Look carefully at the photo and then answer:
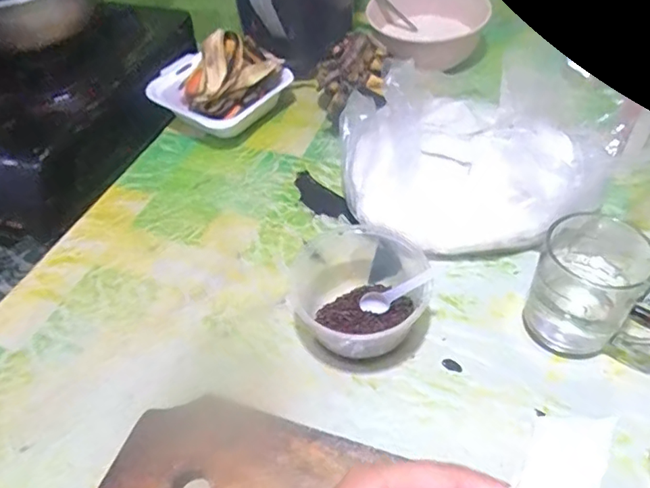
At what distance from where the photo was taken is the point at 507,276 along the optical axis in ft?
1.52

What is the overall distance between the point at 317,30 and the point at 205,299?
376 millimetres

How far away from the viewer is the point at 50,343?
0.45 meters

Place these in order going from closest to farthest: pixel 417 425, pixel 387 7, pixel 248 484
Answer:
pixel 248 484
pixel 417 425
pixel 387 7

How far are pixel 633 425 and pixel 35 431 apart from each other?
420mm

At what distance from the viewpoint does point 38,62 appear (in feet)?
2.15

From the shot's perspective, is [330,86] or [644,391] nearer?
[644,391]

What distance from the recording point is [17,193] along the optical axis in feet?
1.91

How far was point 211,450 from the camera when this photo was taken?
0.36m

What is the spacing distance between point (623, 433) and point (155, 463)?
1.025ft

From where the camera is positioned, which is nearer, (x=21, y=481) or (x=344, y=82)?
(x=21, y=481)

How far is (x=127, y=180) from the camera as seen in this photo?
57.6cm

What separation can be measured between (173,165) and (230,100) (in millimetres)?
97

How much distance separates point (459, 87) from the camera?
2.112ft

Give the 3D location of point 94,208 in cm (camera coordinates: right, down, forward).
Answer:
(-23.4, -3.6, 55.1)

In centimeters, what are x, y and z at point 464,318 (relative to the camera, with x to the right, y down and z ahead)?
(11.2, 5.9, 43.6)

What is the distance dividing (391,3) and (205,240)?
0.40 metres

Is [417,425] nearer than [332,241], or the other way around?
[417,425]

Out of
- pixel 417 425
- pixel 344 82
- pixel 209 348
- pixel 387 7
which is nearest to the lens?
pixel 417 425

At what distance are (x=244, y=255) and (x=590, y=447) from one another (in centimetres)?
33.8

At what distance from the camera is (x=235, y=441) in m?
0.36

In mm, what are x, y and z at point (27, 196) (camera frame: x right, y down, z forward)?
(-319, -51, 582)

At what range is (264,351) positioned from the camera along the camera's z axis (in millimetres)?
421
